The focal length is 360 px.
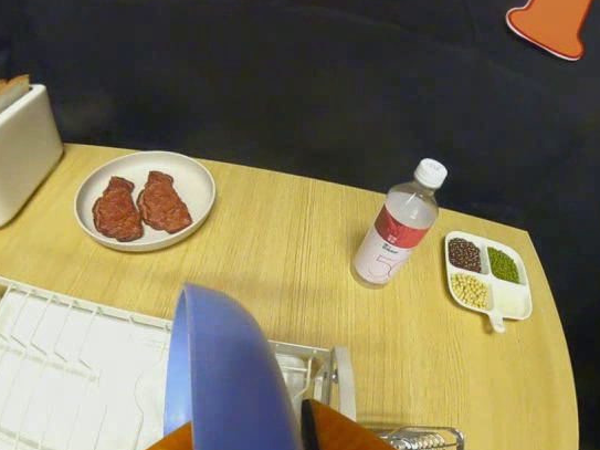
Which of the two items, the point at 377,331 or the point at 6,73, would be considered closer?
the point at 377,331

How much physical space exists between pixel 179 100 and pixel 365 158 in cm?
34.1

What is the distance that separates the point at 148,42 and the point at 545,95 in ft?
2.142

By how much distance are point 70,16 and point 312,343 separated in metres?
0.708

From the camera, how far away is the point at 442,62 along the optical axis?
0.468 meters

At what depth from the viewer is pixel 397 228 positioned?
1.167 ft

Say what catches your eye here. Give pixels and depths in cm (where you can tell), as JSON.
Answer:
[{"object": "white wire dish rack", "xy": [16, 389]}, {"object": "water bottle", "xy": [400, 226]}, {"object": "blue plate", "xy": [237, 422], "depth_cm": 7.9}, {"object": "wooden table", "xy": [303, 257], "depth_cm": 45.1}]

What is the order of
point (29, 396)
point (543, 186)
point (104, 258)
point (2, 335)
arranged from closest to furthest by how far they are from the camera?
1. point (29, 396)
2. point (2, 335)
3. point (104, 258)
4. point (543, 186)

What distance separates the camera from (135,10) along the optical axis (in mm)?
439

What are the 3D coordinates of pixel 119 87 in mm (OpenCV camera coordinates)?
(-315, -294, 554)

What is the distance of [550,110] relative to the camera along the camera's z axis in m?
0.478

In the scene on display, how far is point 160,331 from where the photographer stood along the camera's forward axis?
32.7 centimetres

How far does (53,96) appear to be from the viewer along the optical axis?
0.567 m

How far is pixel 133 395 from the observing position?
27.3cm

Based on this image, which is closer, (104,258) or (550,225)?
(104,258)

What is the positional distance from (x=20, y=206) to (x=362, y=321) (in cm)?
50.0

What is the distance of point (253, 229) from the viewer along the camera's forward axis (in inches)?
18.61

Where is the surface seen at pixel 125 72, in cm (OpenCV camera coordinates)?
(-29.4, -31.6, 52.9)
